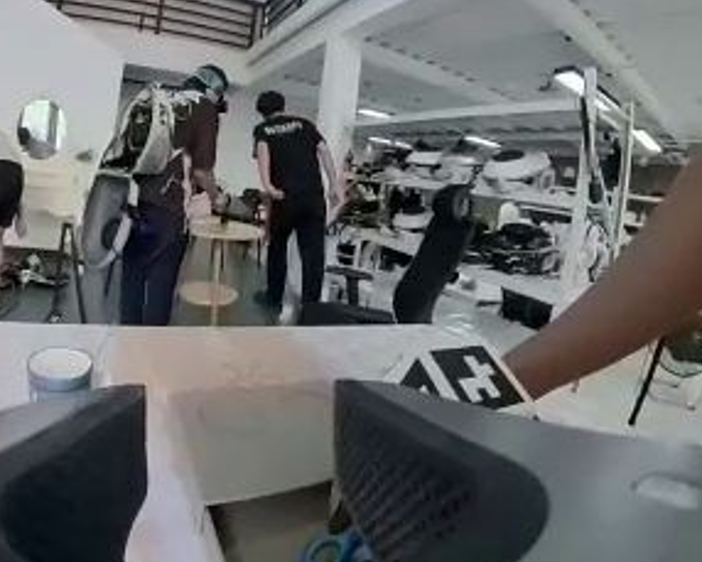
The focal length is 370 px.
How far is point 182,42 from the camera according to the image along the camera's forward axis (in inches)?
157.75

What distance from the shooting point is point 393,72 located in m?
3.876

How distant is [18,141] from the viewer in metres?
2.278

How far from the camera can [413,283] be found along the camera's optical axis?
5.877 feet

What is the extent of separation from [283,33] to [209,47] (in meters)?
1.520

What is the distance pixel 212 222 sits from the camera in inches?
87.22

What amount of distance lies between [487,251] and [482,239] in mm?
145

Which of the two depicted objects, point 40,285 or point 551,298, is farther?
point 40,285

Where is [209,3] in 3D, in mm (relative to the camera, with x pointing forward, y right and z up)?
(4155, -1878, 4039)

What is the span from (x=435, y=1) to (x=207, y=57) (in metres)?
3.622

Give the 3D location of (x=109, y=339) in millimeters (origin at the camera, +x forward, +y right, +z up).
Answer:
(584, -426, -125)

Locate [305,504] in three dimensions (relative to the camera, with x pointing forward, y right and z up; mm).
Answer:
(368, -36, -231)

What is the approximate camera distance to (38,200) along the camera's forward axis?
2410 millimetres

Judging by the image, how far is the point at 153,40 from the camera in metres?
3.772

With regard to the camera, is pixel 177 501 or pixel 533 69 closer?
pixel 177 501

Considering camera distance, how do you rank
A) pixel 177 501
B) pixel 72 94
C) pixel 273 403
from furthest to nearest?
pixel 72 94 → pixel 273 403 → pixel 177 501

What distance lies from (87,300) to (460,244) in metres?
2.474

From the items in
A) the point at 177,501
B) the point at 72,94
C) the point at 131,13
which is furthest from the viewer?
the point at 131,13

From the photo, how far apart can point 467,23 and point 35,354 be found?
3.811 meters

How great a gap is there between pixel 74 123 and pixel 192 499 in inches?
143.56

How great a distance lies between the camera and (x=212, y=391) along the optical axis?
0.460 meters

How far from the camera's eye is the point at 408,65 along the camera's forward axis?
381.2cm

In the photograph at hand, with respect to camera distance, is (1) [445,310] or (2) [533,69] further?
(2) [533,69]
